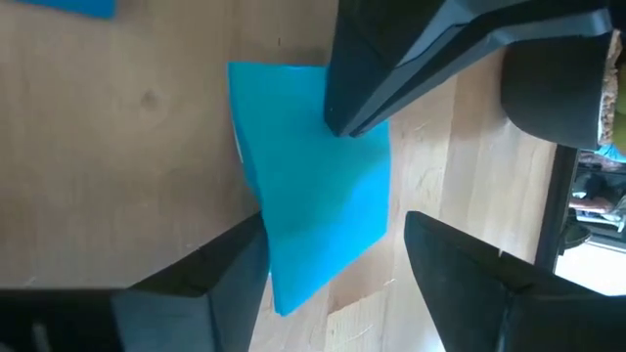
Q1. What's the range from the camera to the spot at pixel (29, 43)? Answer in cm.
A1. 6.6 cm from the camera.

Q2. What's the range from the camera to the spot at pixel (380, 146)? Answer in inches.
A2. Close to 5.7 in.

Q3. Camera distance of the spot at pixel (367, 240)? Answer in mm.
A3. Looks like 148 mm.

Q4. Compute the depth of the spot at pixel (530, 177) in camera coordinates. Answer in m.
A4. 0.336 m.

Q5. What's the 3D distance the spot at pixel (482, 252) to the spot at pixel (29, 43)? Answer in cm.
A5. About 10.9 cm.

